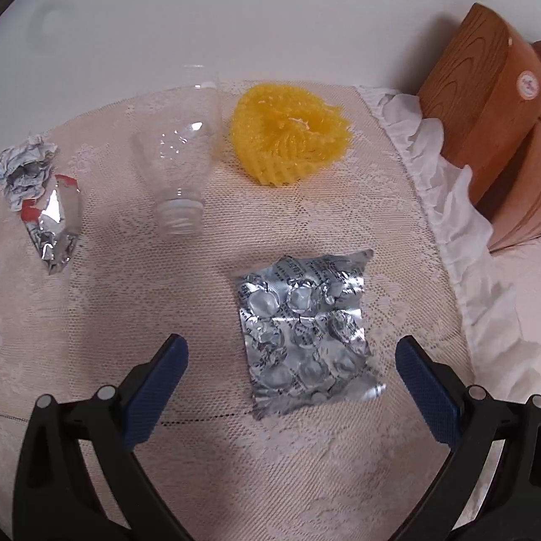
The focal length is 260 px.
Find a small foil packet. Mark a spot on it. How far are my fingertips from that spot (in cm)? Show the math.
Where the fingertips would meet: at (290, 337), depth ≈ 13.1 cm
Small foil packet: at (308, 351), depth ≈ 13.8 cm
Forward = object depth − fingertip depth = 13.8 − 13.1 = 0.7 cm
Right of the fingertips ≈ 1.0 cm
Down from the fingertips ≈ 1.0 cm
Distance = √(forward² + right² + down²) = √(0.7² + 1.0² + 1.0²) = 1.6 cm
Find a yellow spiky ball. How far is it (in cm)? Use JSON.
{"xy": [285, 132], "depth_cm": 14.4}
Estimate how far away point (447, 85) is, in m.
0.187
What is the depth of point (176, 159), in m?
0.166
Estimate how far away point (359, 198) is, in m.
0.184
